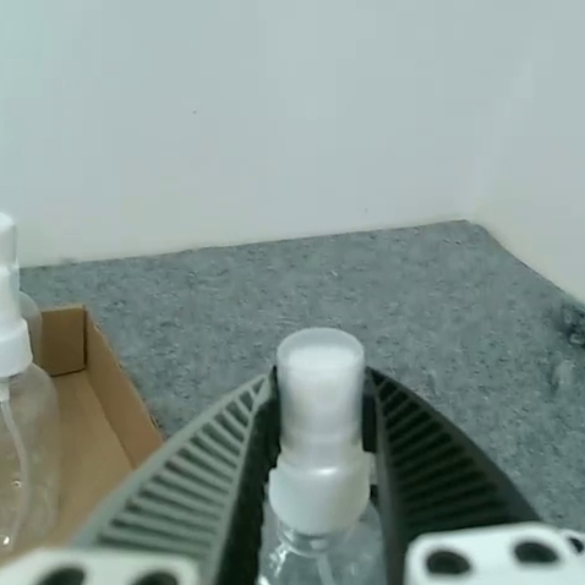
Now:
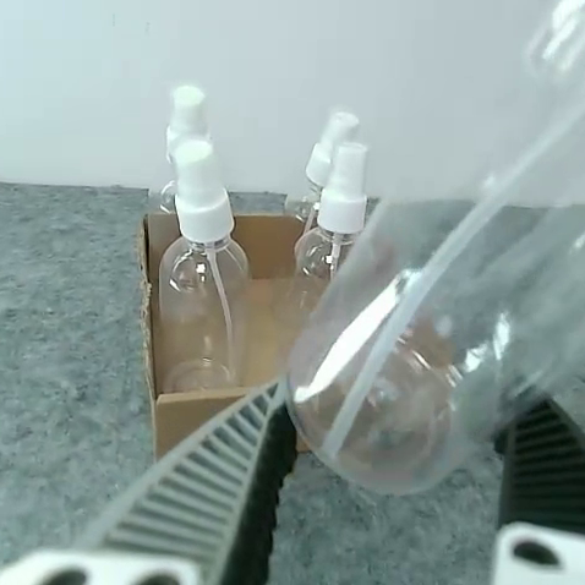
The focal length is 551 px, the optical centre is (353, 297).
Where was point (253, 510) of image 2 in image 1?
on the gripper
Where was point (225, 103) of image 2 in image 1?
out of view
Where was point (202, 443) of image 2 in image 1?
on the gripper
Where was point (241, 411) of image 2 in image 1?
on the gripper
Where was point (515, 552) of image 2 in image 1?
on the gripper
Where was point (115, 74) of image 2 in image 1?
out of view
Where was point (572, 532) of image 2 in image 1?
on the gripper
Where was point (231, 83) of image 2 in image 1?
out of view
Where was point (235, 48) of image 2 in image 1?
out of view
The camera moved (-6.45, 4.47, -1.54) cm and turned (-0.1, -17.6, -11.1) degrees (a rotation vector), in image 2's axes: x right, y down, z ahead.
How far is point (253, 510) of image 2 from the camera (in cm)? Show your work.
Same point in image 1: it moves with the camera, so can't triangulate
Depth by eye ~ 9.1 cm
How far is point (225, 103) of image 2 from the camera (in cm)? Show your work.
Same point in image 1: out of view, so can't triangulate
Depth by eye ~ 44.8 cm
